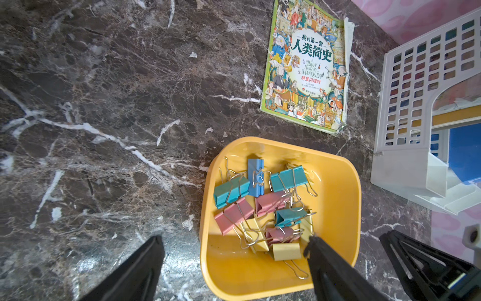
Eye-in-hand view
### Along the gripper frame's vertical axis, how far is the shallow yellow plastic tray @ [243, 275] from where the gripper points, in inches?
Move the gripper 5.0 inches down.

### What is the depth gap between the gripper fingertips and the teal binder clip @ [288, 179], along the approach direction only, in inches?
5.9 inches.

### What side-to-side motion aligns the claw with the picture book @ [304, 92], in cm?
12.8 centimetres to the right or so.

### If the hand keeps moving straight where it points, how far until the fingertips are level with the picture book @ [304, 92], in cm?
Estimated 25.6 centimetres.

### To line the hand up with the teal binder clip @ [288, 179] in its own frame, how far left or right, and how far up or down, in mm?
It's 82 millimetres to the right and 65 millimetres down in the gripper's frame.

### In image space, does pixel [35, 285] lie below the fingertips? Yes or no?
Yes.

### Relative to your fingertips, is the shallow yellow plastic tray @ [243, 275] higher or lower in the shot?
In the shot, the shallow yellow plastic tray @ [243, 275] appears lower than the fingertips.

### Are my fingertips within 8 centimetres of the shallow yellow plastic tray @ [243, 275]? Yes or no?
No

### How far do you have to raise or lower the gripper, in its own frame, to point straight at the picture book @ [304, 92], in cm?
The TCP, moving up or down in the tool frame to center on the picture book @ [304, 92], needs to go 3.7 centimetres up.

